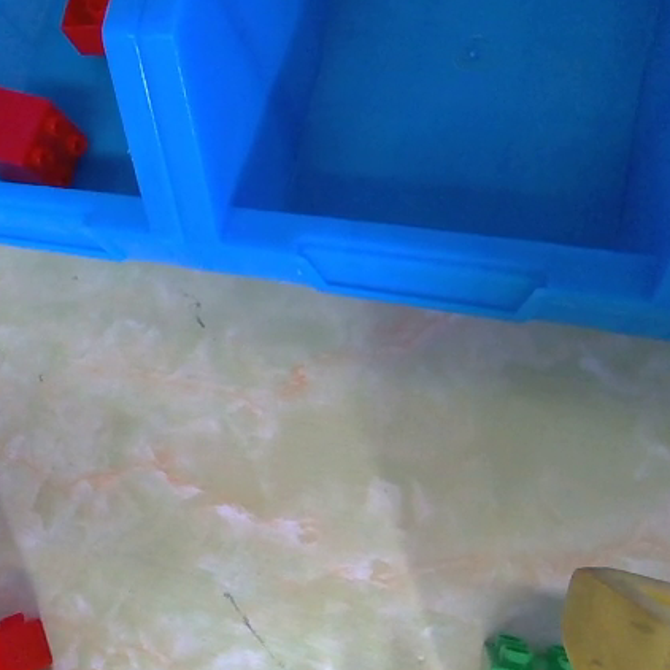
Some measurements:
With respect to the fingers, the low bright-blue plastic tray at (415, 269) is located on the right.
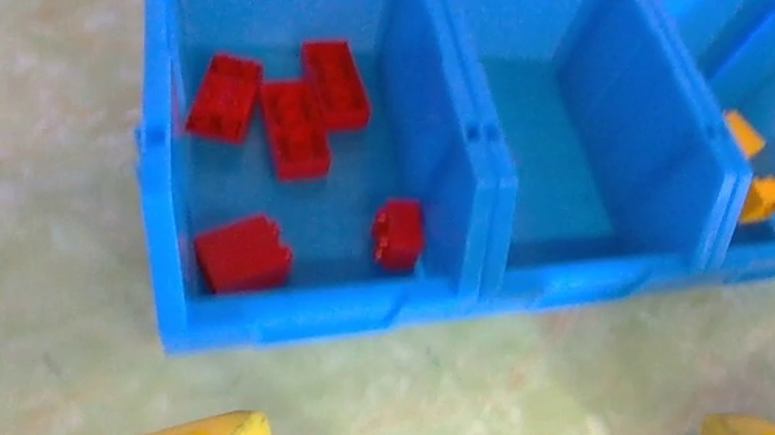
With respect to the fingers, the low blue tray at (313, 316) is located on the left.
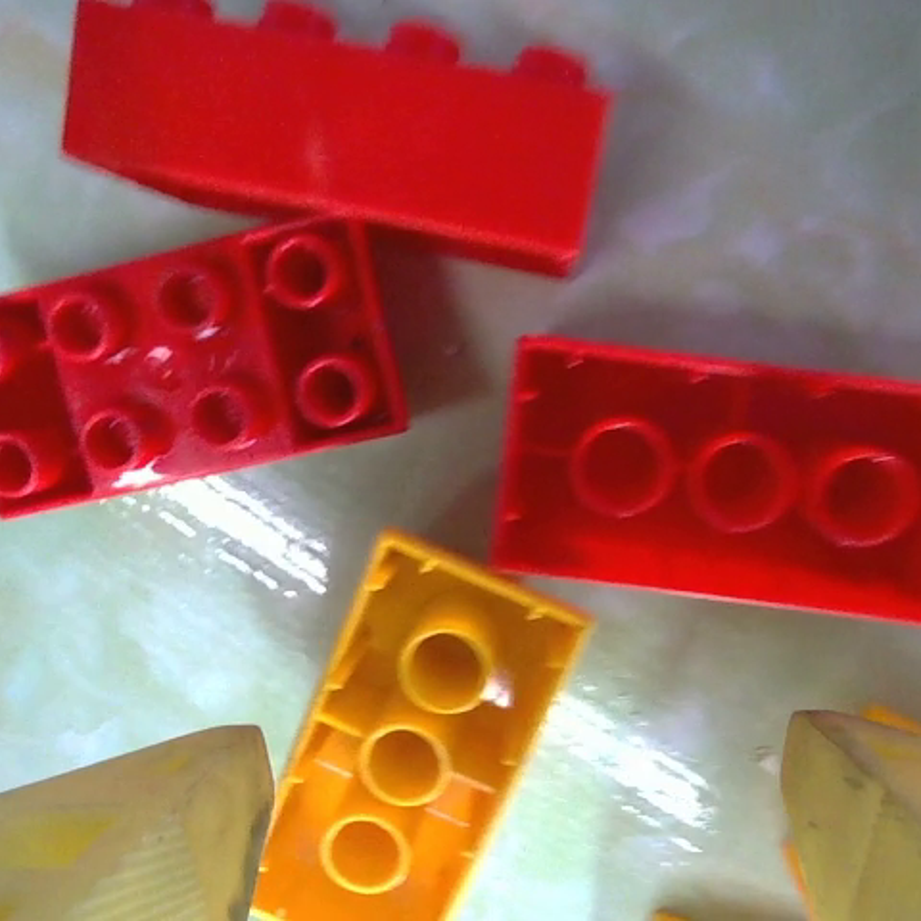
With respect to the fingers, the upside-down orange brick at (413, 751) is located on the left.
